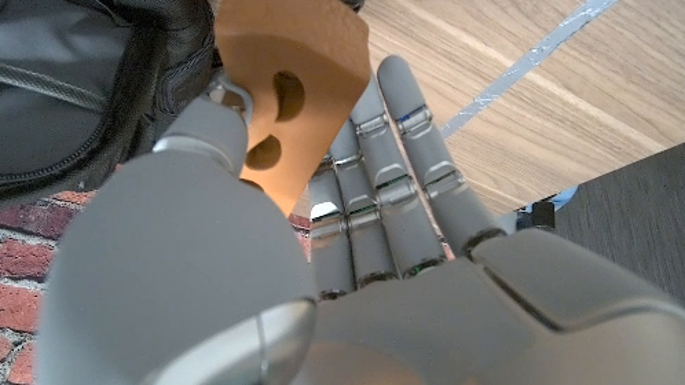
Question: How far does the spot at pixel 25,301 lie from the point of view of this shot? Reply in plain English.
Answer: I'd say 0.478 m.

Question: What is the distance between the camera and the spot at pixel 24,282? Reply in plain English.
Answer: Its depth is about 0.488 m.

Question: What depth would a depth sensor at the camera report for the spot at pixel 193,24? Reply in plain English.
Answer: It's about 0.236 m away.

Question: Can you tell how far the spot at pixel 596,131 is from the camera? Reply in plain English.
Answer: Its depth is about 0.360 m.

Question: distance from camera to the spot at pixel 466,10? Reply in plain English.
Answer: Estimated at 0.269 m.

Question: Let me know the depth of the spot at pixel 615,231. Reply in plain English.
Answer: Approximately 1.368 m.

